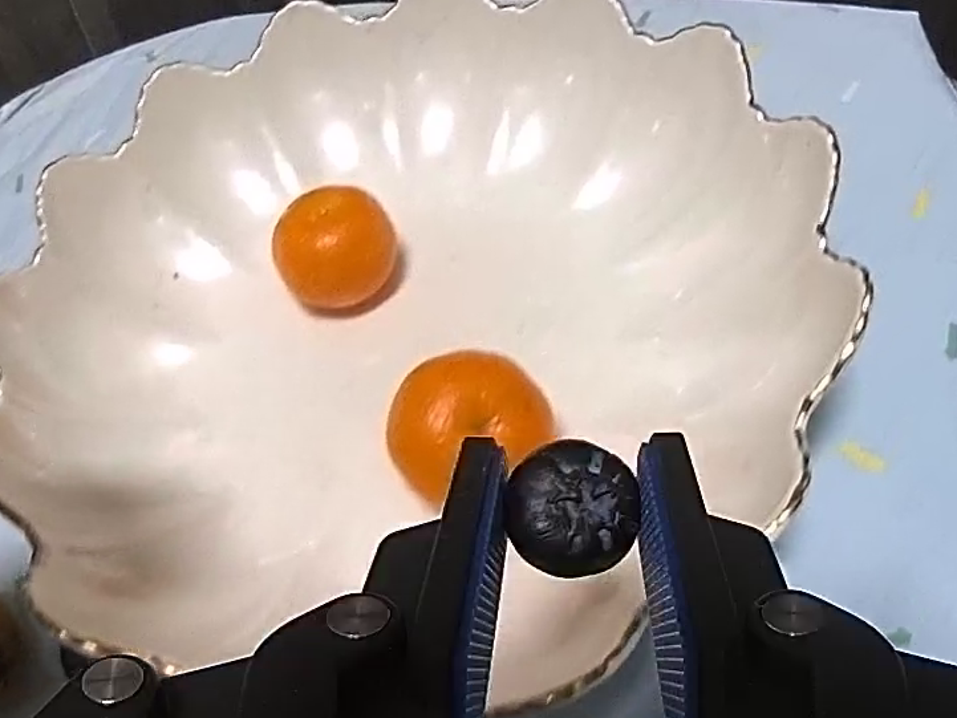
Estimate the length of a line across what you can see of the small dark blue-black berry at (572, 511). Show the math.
Physical size: about 2.1 cm
Edges: (572, 439), (572, 579)
Size in the image = 579 - 439 = 140 px
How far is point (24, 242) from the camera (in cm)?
33.1
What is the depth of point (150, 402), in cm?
25.9
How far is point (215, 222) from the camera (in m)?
0.309
